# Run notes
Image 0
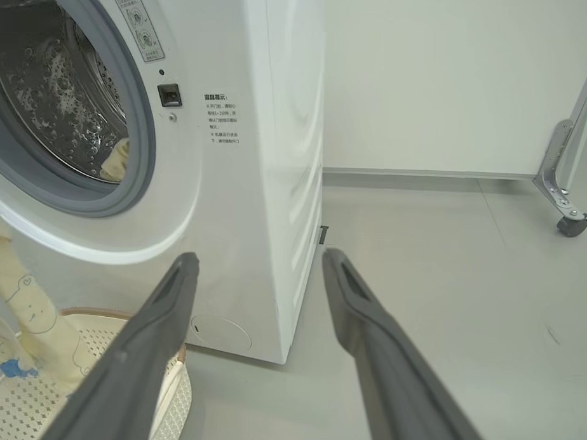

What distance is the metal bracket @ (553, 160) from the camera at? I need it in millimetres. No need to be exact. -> The depth is 915 mm.
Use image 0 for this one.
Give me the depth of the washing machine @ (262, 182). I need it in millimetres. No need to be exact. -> Depth: 327 mm.
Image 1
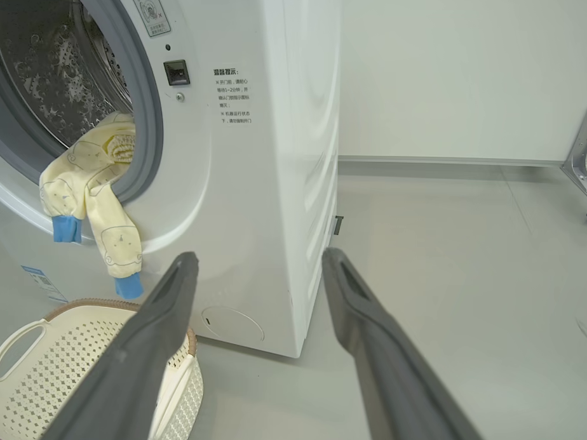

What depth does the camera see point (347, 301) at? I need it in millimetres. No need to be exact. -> Somewhere near 88 mm.
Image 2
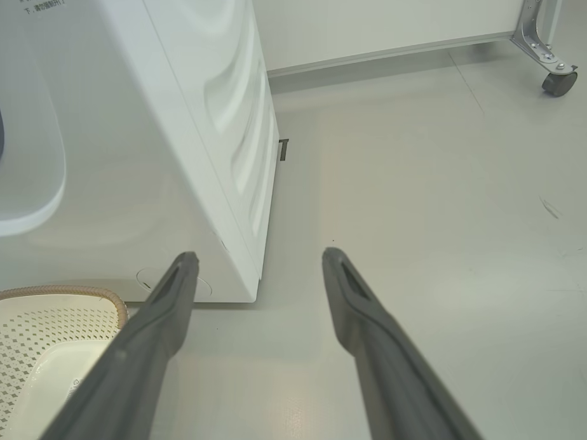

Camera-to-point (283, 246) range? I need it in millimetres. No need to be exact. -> The camera is 569 mm from point (283, 246).
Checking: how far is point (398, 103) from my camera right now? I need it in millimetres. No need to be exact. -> 810 mm from the camera.
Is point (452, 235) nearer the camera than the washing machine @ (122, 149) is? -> No
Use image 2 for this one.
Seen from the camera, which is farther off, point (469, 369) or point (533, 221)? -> Point (533, 221) is farther.
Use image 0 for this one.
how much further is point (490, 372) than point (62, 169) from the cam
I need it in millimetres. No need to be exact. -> Depth difference is 76 mm.
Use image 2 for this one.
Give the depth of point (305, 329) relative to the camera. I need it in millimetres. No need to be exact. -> The camera is 467 mm from point (305, 329).
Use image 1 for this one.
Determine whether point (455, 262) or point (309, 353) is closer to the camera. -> The closer one is point (309, 353).
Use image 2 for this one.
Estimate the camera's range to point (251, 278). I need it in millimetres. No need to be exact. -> Estimated at 446 mm.
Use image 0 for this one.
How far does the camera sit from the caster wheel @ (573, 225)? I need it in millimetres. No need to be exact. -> 819 mm.
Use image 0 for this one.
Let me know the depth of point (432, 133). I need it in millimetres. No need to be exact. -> 922 mm.
